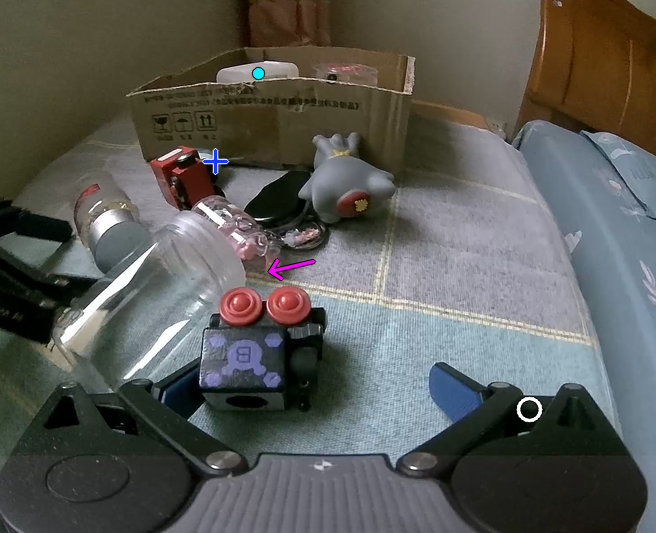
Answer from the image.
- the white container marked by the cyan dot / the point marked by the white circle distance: 38.4 centimetres
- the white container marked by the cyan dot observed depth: 32.6 centimetres
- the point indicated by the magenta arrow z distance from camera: 18.8 centimetres
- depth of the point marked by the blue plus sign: 25.4 centimetres
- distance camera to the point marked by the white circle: 7.6 centimetres
